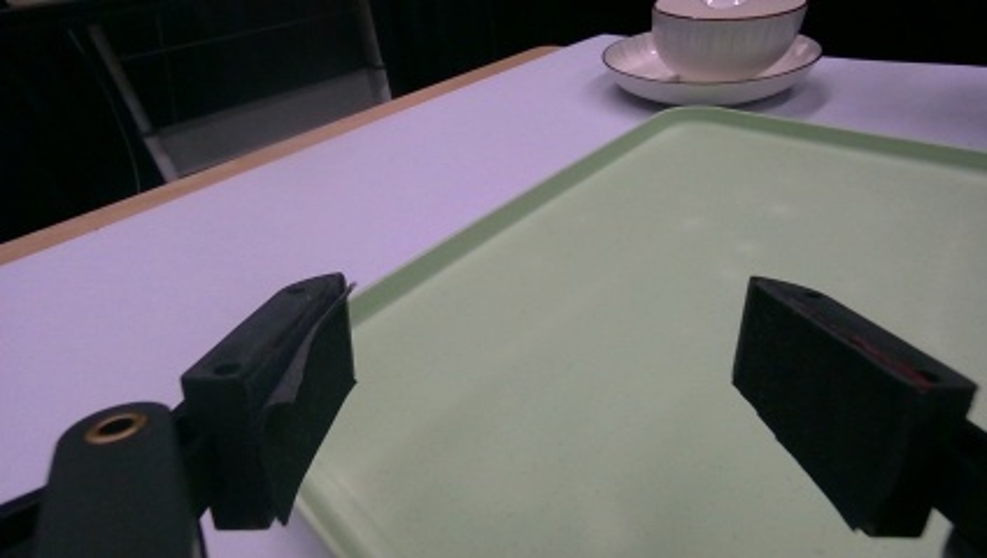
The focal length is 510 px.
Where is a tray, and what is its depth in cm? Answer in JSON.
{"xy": [550, 433], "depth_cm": 20.4}
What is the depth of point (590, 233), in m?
0.32
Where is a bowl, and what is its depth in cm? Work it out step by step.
Pixel: (720, 38)
Endpoints: (655, 40), (792, 40)
Size in pixels = 792 - 655 = 137 px
Real size ~ 11.1 cm
Distance from the camera = focal length * real size / size in pixels = 510 * 11.1 / 137 = 41.3 cm
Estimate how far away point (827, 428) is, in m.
0.08
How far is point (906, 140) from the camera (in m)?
0.34
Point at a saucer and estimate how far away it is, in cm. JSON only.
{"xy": [694, 94], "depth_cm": 43.5}
